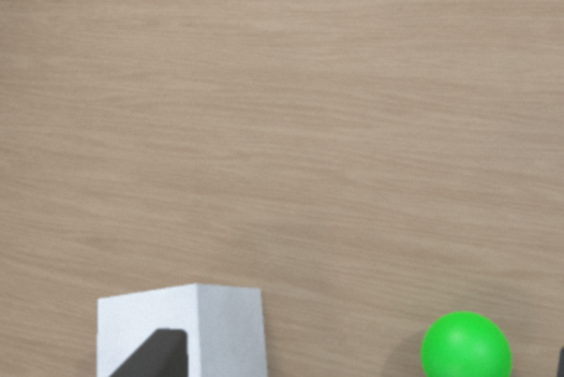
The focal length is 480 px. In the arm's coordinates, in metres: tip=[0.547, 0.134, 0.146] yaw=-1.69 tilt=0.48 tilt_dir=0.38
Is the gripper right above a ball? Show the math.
Ball: at (466, 358)
Spot straight below the gripper: (417, 332)
Error right in the picture ≈ 0.024 m
Error up in the picture ≈ -0.007 m
Picture right, in the arm's axes = (cos(yaw), sin(yaw)) = (cos(-1.69), sin(-1.69)) = (-0.119, -0.993)
Picture up, in the arm's axes = (-sin(yaw), cos(yaw)) = (0.993, -0.119)
Move = error right × picture right + error up × picture up = 0.024 × (-0.119, -0.993) + (-0.007) × (0.993, -0.119) = (-0.010, -0.023) m
New position = tip + move = (0.547, 0.134) + (-0.010, -0.023) = (0.537, 0.111) m
Distance to move = √((-0.010)² + (-0.023)²) = 0.025 m
Lined up (within 0.02 m)? 0.025 ≥ 0.02, so no
